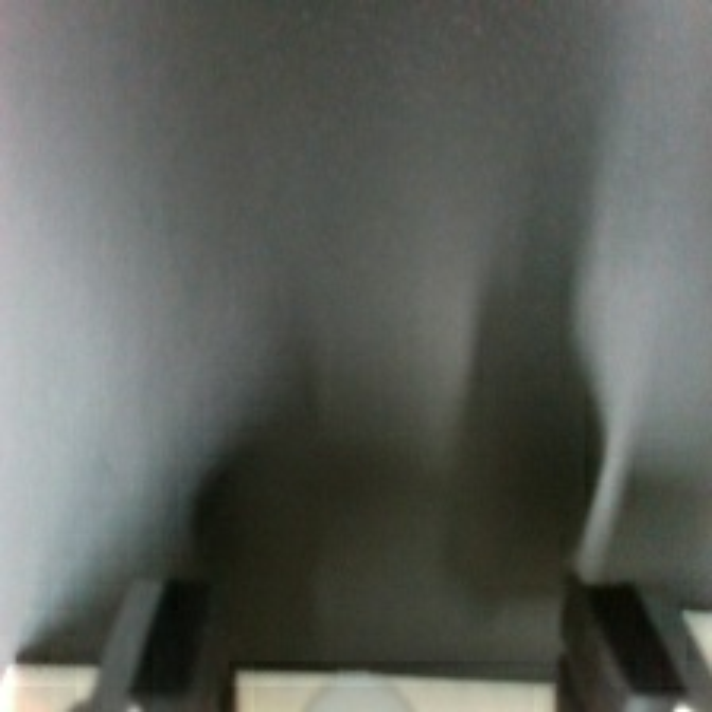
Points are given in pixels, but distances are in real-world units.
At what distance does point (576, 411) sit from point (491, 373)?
1.5cm

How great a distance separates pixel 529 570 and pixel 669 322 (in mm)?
33

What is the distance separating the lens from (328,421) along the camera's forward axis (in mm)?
78

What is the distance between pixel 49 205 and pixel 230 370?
2.6 centimetres

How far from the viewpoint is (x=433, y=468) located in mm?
82

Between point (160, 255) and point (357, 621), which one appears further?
point (357, 621)

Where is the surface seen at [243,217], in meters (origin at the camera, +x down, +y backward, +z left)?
(-0.010, -0.067, 0.016)

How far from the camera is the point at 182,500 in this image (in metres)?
0.081

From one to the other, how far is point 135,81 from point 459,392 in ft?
0.166

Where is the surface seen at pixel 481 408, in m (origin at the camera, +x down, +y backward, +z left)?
(0.005, -0.078, -0.019)

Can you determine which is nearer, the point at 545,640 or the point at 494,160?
the point at 494,160

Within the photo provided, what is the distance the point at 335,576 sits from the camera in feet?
0.288

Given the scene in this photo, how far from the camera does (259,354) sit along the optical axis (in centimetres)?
7.3

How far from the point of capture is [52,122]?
62 mm

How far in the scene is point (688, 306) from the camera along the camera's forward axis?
7.5cm

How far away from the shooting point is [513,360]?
76 millimetres

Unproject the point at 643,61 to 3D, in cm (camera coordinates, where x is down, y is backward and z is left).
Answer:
(-2.0, -6.4, -3.6)

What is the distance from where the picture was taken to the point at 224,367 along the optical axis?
74 millimetres

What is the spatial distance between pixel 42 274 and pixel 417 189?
5.1cm
